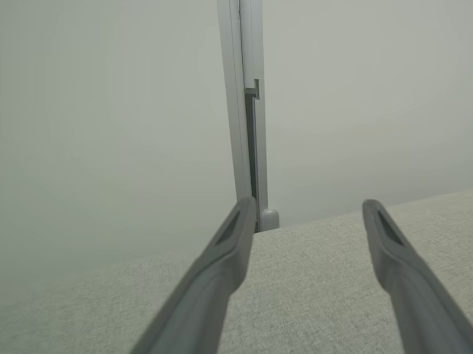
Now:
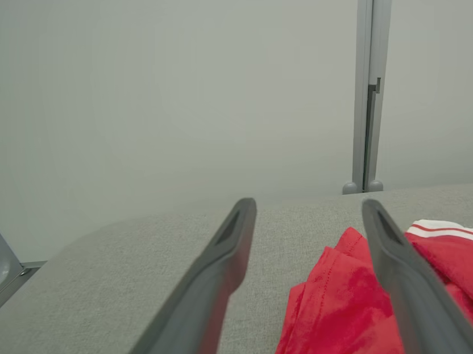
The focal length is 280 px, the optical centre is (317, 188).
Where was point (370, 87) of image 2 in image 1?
[248, 91]
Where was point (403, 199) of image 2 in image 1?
[285, 248]
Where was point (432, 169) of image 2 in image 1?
[334, 190]
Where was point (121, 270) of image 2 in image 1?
out of view
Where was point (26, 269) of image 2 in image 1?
out of view
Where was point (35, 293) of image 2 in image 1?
out of view
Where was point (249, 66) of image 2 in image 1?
[52, 55]
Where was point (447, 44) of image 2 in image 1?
[336, 42]
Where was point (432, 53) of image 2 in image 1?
[320, 51]
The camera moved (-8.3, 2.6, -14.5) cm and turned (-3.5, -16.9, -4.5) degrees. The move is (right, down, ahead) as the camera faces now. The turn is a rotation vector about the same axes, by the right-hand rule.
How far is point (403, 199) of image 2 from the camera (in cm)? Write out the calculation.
Same point in image 1: (285, 248)
Lens distortion: small
Corrected for the turn = (285, 248) rotated by (3.5, 16.9, 4.5) degrees = (364, 231)
Disparity in x = 364 - 403 = -39 px
Pixels from centre = 364 - 317 = 47 px
Depth = (focal length * move right - pixels from centre * move ahead) / disparity = (280 * (-8.3) - 47 * (-14.5)) / (-39) = (-2324 - (-681.5)) / (-39) = -1642.5 / (-39) = 42.1 cm
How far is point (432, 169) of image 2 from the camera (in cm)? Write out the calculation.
Same point in image 1: (334, 190)
Lens distortion: small
Corrected for the turn = (334, 190) rotated by (3.5, 16.9, 4.5) degrees = (421, 177)
Disparity in x = 421 - 432 = -11 px
Pixels from centre = 421 - 317 = 104 px
Depth = (focal length * move right - pixels from centre * move ahead) / disparity = (280 * (-8.3) - 104 * (-14.5)) / (-11) = (-2324 - (-1508)) / (-11) = -816 / (-11) = 74.2 cm
